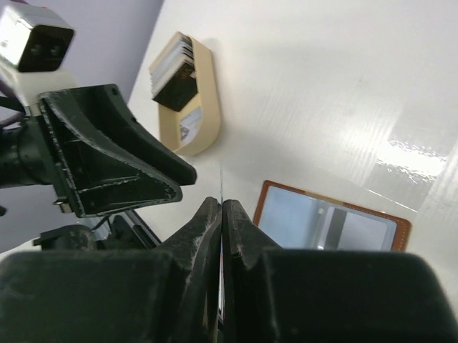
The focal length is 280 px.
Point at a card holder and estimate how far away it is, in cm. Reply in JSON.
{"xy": [301, 219], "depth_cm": 29.3}
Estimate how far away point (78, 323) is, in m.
0.03
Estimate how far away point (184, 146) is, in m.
0.39
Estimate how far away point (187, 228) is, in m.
0.10
